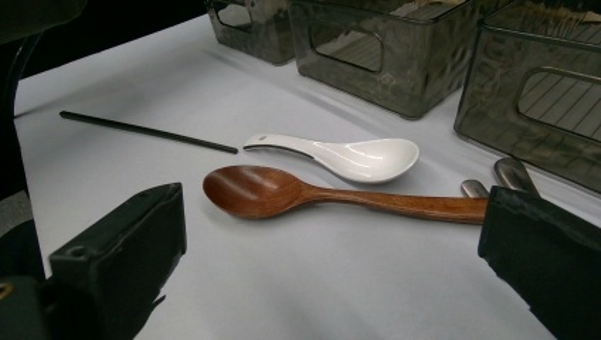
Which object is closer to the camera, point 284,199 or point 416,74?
point 284,199

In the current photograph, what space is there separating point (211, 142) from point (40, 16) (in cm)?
19.4

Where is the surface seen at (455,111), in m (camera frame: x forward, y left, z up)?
(0.244, -0.123, 0.047)

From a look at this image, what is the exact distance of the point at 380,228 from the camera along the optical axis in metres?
0.18

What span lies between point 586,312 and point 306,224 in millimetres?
137

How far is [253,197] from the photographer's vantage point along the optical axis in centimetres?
19.5

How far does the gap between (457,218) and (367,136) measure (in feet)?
0.31

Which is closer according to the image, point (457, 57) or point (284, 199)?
point (284, 199)

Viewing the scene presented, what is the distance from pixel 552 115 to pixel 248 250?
0.754 feet

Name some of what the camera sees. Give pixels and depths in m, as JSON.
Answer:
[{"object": "white ceramic soup spoon", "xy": [346, 153], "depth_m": 0.211}, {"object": "brown wooden spoon", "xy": [284, 193], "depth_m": 0.193}, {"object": "white table", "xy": [319, 282], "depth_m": 0.160}]

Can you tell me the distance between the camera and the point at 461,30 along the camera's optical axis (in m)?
0.22

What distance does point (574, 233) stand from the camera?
0.06 meters

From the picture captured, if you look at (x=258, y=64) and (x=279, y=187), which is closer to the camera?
(x=279, y=187)

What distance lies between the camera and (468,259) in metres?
0.16

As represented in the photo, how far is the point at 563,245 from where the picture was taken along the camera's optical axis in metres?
0.06

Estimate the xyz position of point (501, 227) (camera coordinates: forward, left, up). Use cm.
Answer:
(7.8, -5.1, -1.5)

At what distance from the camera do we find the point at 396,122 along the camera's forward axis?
0.807ft

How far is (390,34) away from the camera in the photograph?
214 millimetres
